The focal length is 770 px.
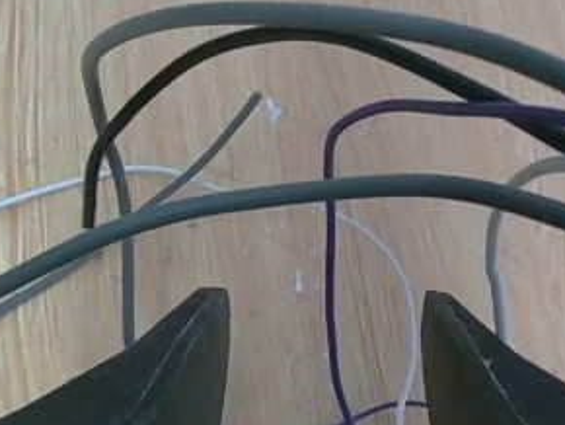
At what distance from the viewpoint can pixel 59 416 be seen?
3.39 inches

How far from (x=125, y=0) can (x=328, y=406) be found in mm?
156

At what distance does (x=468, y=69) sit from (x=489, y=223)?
87mm

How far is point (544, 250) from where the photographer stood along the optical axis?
1.150ft

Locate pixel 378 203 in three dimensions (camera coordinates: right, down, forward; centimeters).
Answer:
(3.9, -0.3, 30.2)

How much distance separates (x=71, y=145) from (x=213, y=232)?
0.052 m

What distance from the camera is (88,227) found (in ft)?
0.763

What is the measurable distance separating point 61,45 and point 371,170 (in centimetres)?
12.6

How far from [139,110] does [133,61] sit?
19 mm

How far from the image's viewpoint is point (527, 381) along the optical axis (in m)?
0.096

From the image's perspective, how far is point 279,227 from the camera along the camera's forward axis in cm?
27.2

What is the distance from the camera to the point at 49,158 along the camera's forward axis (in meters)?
0.235

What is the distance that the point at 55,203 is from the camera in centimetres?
23.0

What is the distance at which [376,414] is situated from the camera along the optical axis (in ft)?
0.866

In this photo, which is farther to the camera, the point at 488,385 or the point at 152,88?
the point at 152,88

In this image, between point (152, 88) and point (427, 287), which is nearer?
point (152, 88)

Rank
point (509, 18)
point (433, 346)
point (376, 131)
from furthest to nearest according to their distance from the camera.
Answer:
point (509, 18) → point (376, 131) → point (433, 346)

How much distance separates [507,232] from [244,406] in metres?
0.161

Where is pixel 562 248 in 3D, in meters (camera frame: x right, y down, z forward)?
(0.135, 0.017, 0.359)

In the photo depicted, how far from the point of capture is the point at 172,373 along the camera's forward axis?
10.1cm

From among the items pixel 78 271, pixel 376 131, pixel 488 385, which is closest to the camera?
pixel 488 385

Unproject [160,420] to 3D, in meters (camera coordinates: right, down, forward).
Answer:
(-0.014, 0.025, 0.092)
